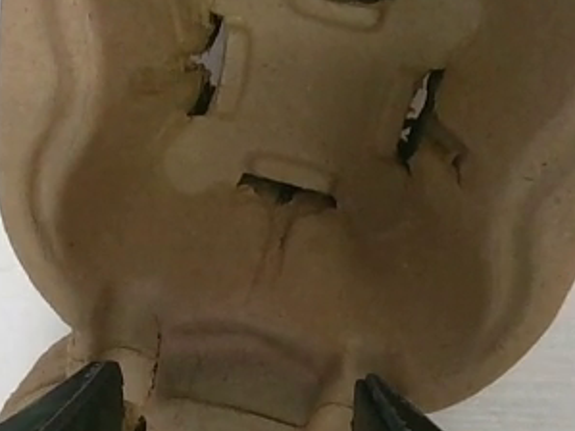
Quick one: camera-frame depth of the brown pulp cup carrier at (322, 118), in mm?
Around 168mm
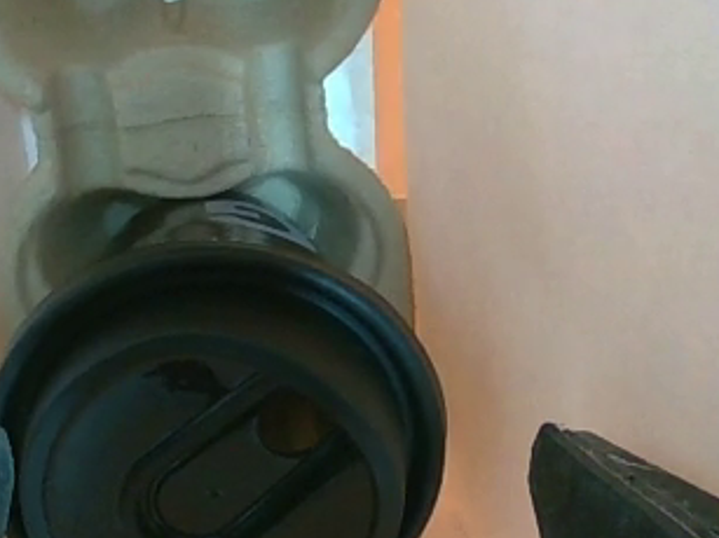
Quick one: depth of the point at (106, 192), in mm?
Around 206mm
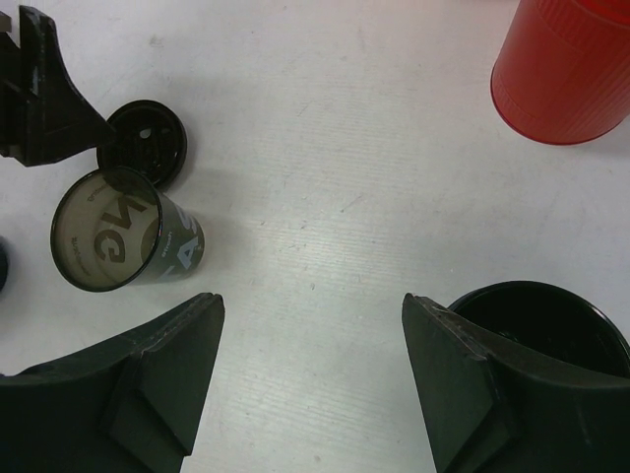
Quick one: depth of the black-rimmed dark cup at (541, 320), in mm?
Around 189mm
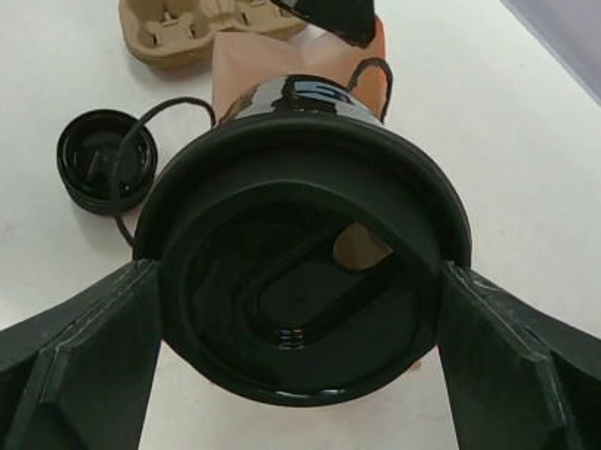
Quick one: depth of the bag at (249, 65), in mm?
Around 329mm
